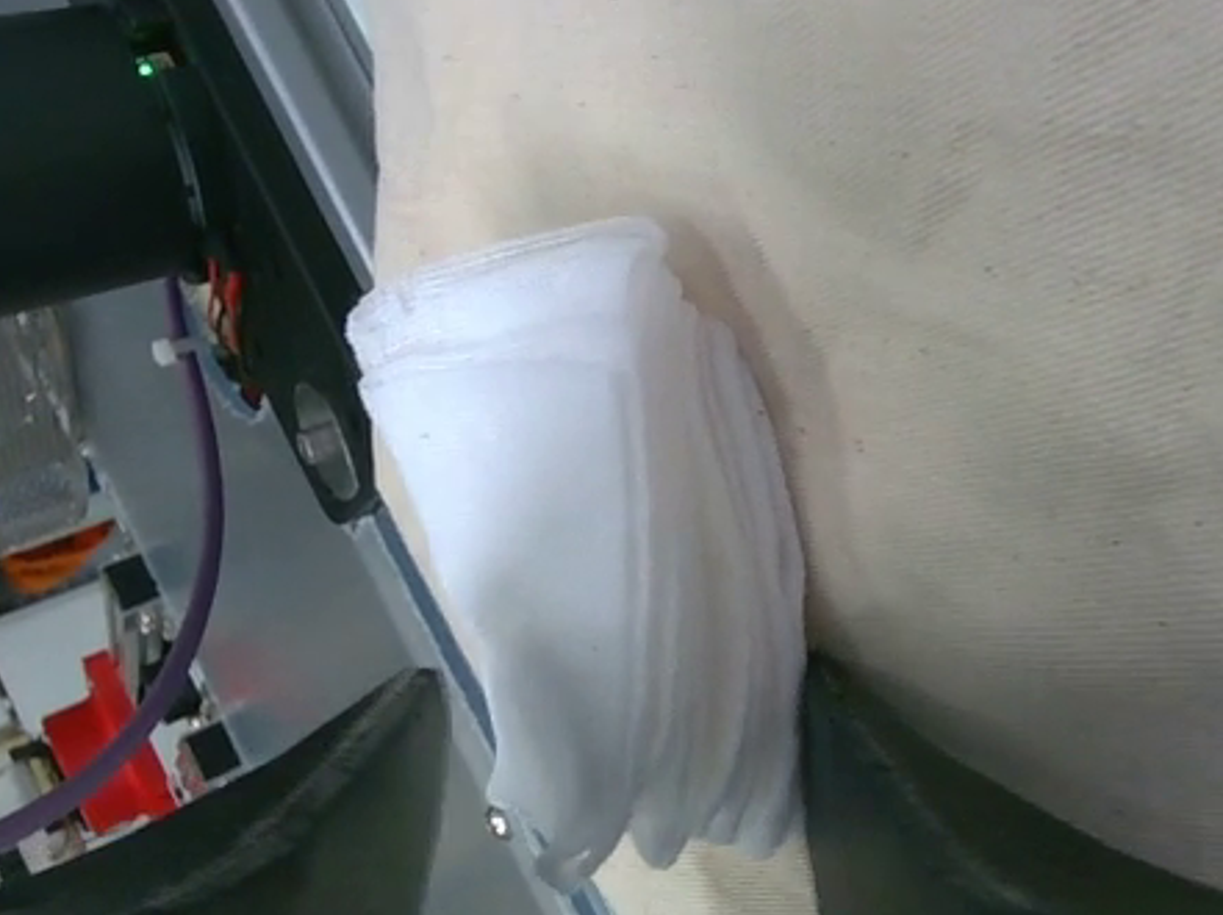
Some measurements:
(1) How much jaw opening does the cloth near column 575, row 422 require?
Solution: Around 4.7 centimetres, I'd say.
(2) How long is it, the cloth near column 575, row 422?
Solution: Approximately 7.6 centimetres.
